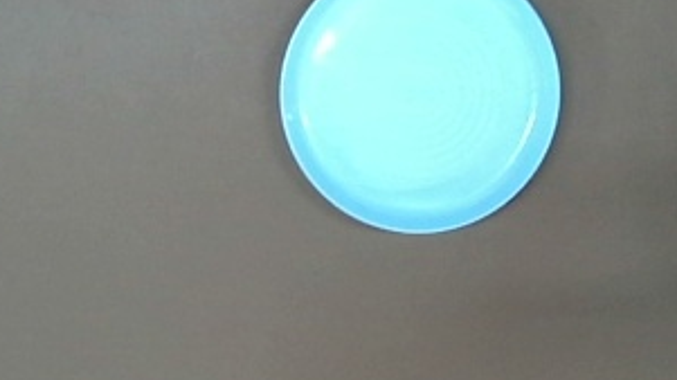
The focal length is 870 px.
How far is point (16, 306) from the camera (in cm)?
62.8
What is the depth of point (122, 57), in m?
0.600
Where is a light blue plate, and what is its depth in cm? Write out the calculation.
Location: (419, 68)
Endpoints: (282, 93), (558, 93)
Apparent size = 558 - 282 = 276 px
Actual size ≈ 18.5 cm
Depth = focal length * actual size / apparent size = 870 * 18.5 / 276 = 58.3 cm
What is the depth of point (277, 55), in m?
0.598
